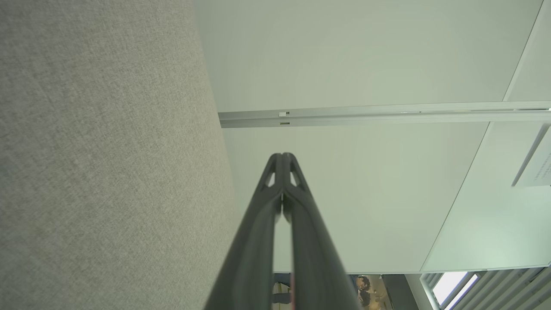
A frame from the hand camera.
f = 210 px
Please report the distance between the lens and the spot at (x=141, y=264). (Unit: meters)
0.190 m
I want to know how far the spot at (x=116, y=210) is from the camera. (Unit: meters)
0.166 m
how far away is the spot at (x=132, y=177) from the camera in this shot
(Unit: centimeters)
18.3 cm
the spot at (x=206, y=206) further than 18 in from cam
No
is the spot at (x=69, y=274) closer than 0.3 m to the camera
Yes
